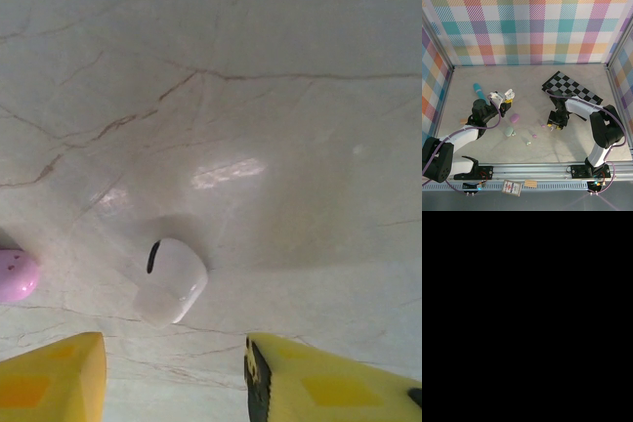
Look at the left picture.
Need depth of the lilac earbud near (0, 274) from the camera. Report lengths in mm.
Estimated at 109 millimeters.
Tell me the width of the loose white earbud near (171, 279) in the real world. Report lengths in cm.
Probably around 1.5 centimeters.
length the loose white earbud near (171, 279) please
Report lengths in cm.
Somewhere around 2.4 centimeters.
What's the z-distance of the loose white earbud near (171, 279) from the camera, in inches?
Depth: 4.1 inches.
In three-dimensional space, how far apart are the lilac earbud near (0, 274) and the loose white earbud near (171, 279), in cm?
About 4.9 centimeters.
